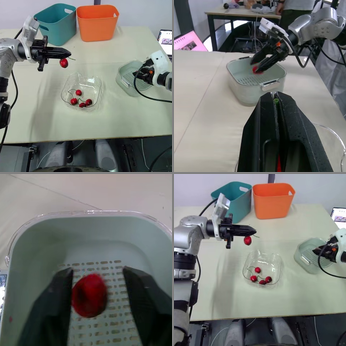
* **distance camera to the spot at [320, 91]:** 45.6 centimetres
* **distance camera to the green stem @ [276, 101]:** 8.1 centimetres
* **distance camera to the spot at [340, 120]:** 36.1 centimetres
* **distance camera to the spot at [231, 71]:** 42.5 centimetres
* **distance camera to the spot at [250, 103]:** 36.7 centimetres
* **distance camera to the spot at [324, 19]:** 31.7 centimetres
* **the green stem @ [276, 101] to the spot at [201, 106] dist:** 34.4 centimetres
